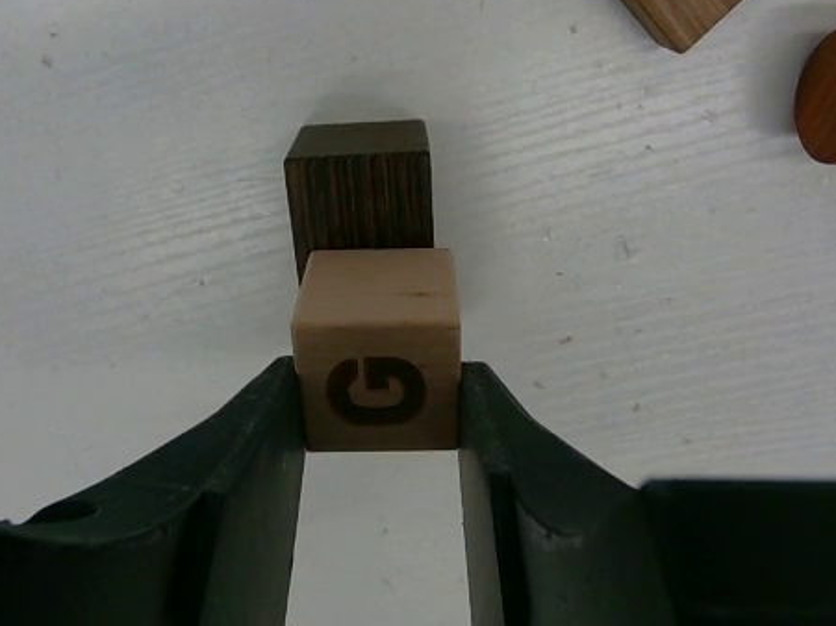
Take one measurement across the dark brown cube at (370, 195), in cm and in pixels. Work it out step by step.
Actual span ≈ 2.9 cm
Edges: (290, 205), (430, 188)
Apparent span = √((430 - 290)² + (205 - 188)²) = 141 px
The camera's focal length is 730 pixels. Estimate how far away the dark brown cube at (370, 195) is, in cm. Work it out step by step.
Depth = focal length · actual span / apparent span = 730 · 2.9 / 141 = 15.0 cm
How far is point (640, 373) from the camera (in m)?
0.20
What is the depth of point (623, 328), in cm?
19.6
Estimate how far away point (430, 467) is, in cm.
21.5
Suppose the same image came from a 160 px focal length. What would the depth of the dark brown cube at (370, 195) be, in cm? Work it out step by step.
Depth = focal length · actual span / apparent span = 160 · 2.9 / 141 = 3.3 cm
